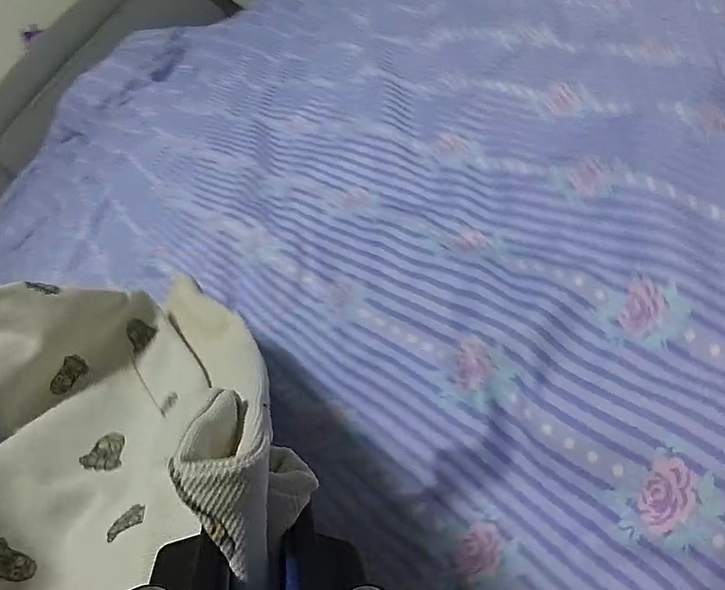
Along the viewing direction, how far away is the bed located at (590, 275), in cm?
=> 18.1 cm, roughly.
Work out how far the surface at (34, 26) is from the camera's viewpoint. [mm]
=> 1510 mm.
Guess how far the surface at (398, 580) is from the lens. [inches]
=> Roughly 6.1 in.
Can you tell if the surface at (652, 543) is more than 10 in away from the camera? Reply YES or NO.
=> NO.
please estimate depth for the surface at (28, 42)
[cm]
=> It's about 151.8 cm away.
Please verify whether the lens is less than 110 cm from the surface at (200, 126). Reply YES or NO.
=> YES.
